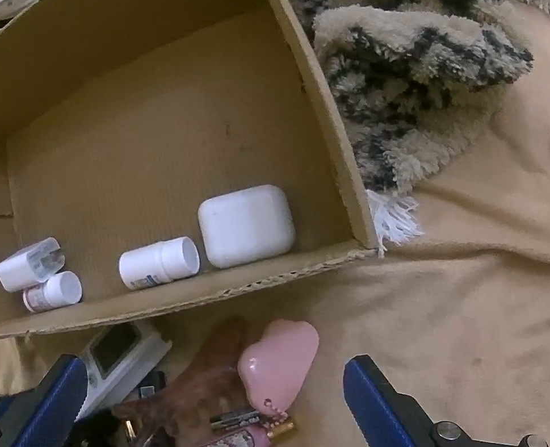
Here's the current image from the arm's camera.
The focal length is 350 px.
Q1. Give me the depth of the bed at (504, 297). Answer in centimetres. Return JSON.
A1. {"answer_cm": 16.5}

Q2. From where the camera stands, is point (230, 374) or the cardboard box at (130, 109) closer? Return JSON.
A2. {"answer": "point (230, 374)"}

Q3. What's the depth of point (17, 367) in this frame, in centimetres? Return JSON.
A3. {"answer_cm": 22.7}

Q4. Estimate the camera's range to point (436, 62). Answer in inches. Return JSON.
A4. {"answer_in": 6.3}

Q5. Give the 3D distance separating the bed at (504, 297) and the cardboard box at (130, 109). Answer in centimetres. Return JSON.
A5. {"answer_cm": 27.9}

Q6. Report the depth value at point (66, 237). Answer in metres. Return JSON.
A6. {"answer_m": 0.244}

